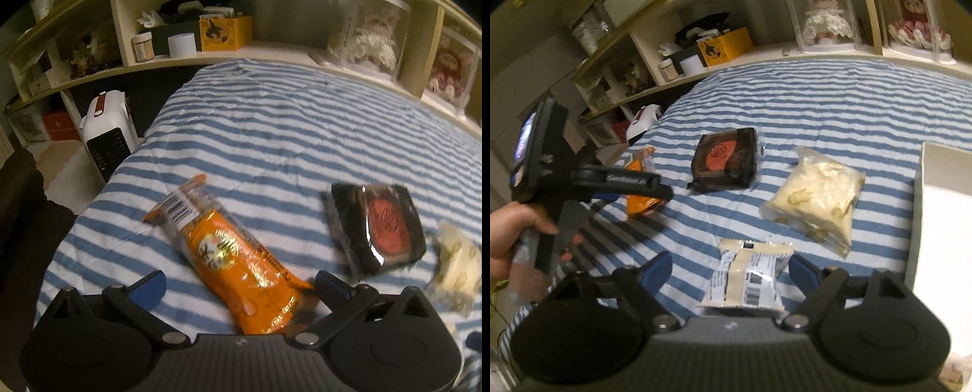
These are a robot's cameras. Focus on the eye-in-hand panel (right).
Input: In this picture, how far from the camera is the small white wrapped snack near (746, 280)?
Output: Roughly 121 millimeters.
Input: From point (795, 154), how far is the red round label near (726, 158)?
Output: Roughly 78 millimeters.
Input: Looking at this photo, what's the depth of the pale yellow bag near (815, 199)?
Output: Roughly 179 millimeters.
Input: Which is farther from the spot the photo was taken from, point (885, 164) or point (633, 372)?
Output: Point (885, 164).
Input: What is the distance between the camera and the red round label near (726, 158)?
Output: Roughly 239 millimeters.
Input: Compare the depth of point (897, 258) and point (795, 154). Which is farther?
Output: Point (795, 154).
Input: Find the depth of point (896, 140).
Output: Roughly 204 millimeters.
